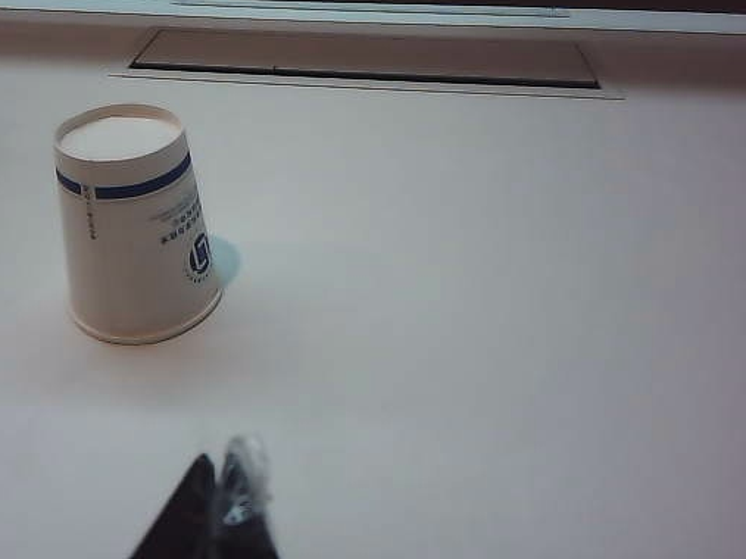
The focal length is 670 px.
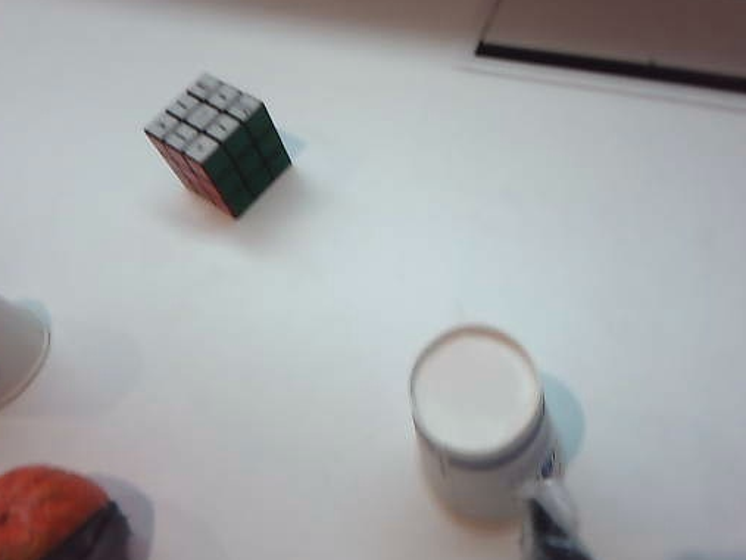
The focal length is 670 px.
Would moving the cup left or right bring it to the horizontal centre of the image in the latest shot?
left
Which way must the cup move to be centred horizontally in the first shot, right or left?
right
